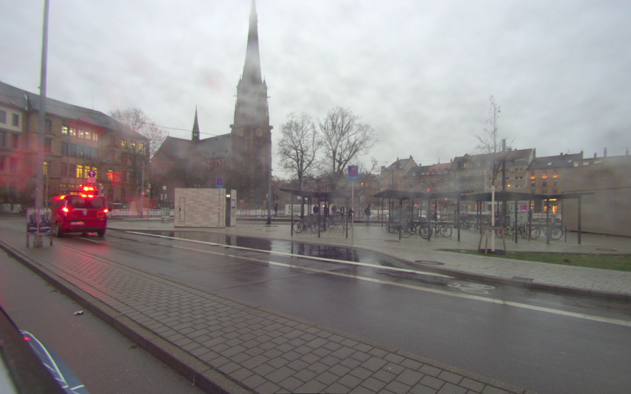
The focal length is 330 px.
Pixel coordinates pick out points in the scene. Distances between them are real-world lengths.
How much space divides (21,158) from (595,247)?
8490 centimetres

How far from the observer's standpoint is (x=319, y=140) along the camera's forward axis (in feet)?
230

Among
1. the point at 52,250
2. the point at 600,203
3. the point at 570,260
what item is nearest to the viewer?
the point at 52,250

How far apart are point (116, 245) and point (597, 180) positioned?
27901 millimetres

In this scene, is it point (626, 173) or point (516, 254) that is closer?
point (516, 254)

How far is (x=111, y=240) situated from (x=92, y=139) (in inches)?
2976

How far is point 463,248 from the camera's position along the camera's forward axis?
571 inches

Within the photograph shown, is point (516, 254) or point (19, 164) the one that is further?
point (19, 164)

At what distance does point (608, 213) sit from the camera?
2061 cm

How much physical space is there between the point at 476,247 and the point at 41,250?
16.6 meters

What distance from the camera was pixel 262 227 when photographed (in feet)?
84.7

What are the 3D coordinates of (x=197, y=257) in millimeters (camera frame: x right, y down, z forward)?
(-7983, 4222, 23072)

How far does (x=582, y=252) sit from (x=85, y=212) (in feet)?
72.4

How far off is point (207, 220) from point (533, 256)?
754 inches

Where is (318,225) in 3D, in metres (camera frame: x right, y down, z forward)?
(0.50, 1.83, 20.95)

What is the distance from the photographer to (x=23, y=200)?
187 feet

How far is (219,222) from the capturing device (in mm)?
23227

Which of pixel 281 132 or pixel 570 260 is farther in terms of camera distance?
pixel 281 132

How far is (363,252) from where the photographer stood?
37.2ft

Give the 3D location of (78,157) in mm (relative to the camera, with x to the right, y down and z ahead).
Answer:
(-51723, -8366, 72906)

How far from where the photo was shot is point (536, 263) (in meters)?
9.81

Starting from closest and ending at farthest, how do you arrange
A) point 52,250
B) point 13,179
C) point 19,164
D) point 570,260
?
point 52,250 → point 570,260 → point 13,179 → point 19,164

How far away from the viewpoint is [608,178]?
20.7m
